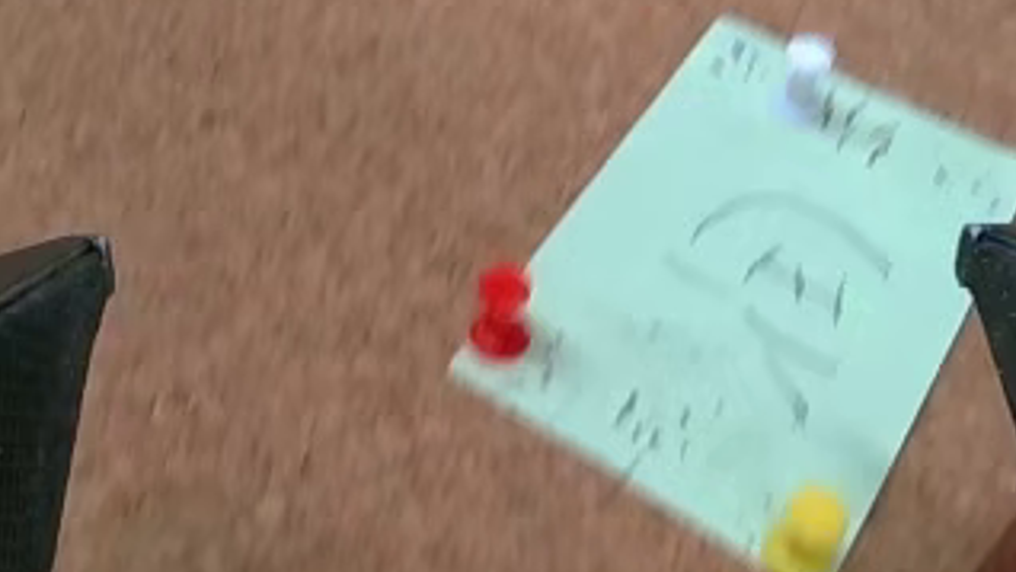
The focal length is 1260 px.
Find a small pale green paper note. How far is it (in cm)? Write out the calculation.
Position in the image: (742, 317)
Edges: (580, 201), (932, 377)
Size in pixels = sqrt((932 - 580)^2 + (377 - 201)^2) = 394 px
Real size: about 5.0 cm
Distance = focal length * real size / size in pixels = 1260 * 5.0 / 394 = 16.0 cm
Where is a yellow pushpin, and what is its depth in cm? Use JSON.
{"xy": [800, 551], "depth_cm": 13.6}
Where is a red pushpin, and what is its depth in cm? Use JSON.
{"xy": [503, 337], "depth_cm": 15.7}
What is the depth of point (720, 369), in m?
0.157
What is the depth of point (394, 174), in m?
0.174
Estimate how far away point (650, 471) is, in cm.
14.8
